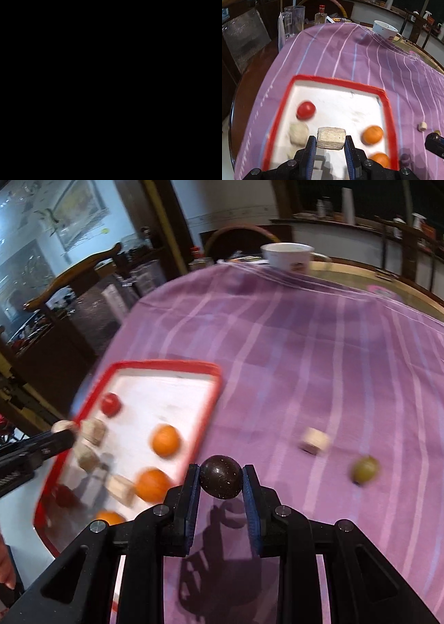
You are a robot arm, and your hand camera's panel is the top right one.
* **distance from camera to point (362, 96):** 27 cm.
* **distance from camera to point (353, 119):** 23 cm.
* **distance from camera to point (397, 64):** 40 cm.
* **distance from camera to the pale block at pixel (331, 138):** 11 cm.
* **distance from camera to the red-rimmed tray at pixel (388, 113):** 22 cm.
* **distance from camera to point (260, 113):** 21 cm.
